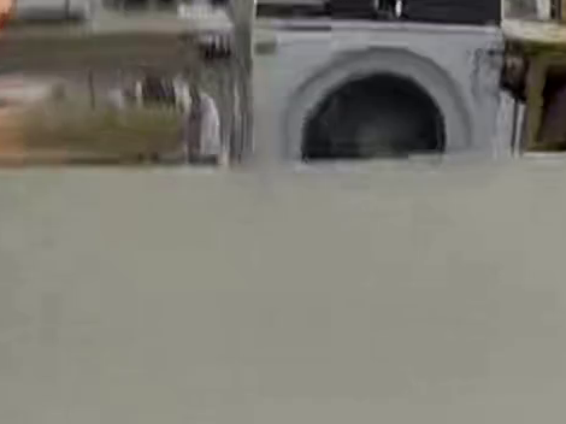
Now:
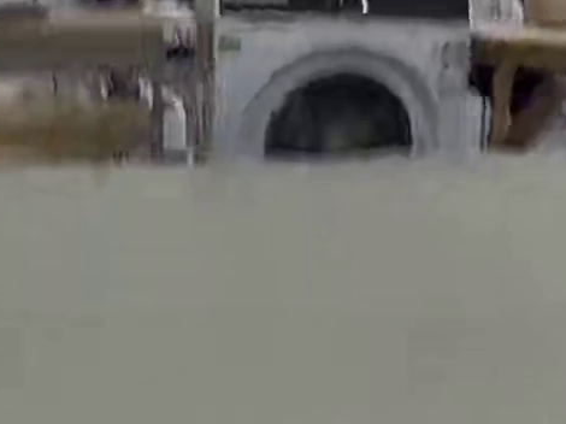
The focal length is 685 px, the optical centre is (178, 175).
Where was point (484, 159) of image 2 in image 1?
[518, 160]
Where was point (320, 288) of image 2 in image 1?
[361, 288]
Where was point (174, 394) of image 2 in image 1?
[224, 389]
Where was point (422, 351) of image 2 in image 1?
[458, 348]
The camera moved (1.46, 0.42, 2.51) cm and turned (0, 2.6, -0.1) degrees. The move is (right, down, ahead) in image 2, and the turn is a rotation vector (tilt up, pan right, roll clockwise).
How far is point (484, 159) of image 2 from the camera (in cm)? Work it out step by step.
Same point in image 1: (518, 160)
Lens distortion: too large to triangulate
Estimated depth ≈ 106.5 cm
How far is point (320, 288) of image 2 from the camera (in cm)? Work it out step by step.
Same point in image 1: (361, 288)
Lens distortion: too large to triangulate
Estimated depth ≈ 62.3 cm
